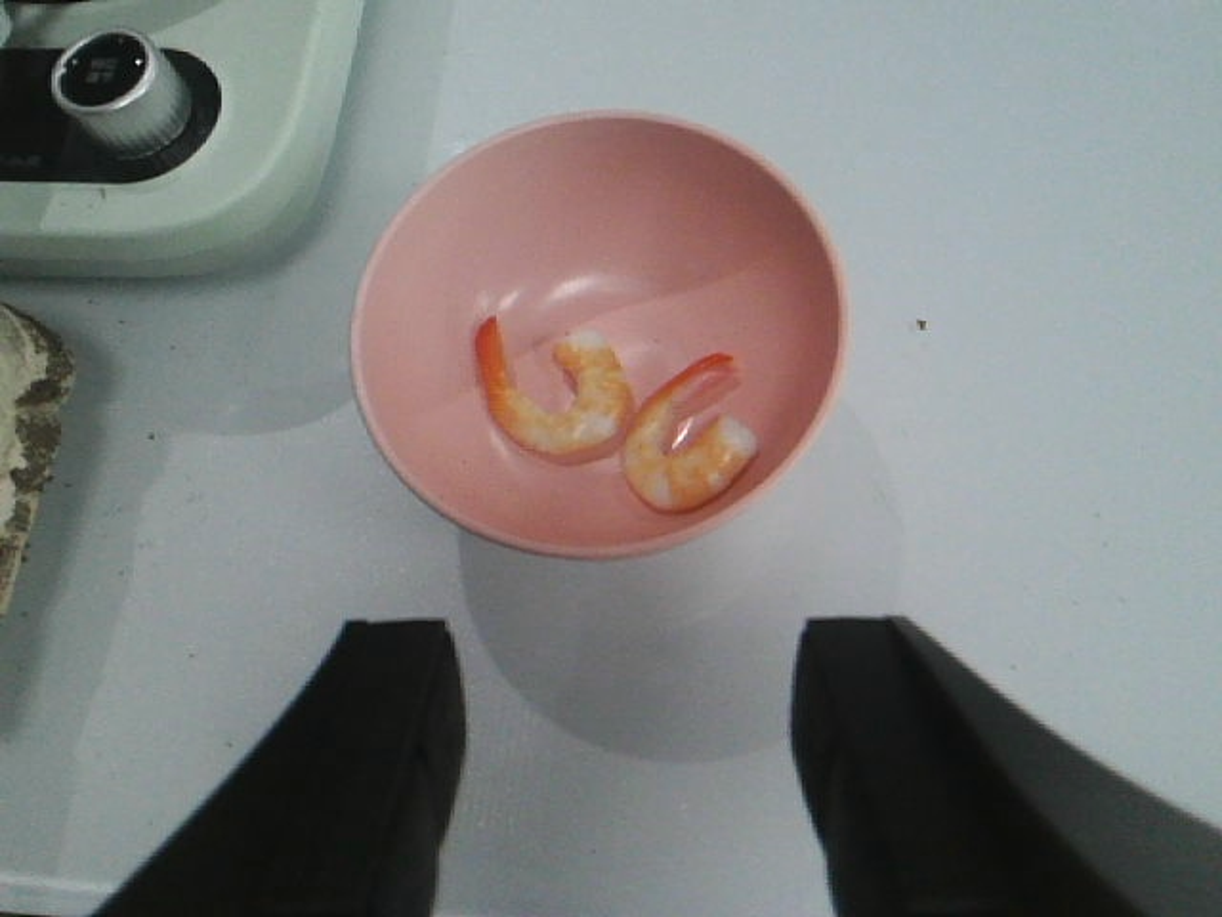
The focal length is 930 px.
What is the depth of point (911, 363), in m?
0.31
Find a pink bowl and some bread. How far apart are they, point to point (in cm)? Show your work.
Pink bowl: at (642, 230), depth: about 30.7 cm
Bread: at (35, 362), depth: about 28.5 cm
Gap in the image plane: about 18.9 cm
Depth gap = 30.7 - 28.5 = 2.2 cm
Distance = sqrt(gap in the image plane^2 + depth gap^2) = sqrt(18.9^2 + 2.2^2) = 19.0 cm
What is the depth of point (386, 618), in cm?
29.1
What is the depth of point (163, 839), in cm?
27.0
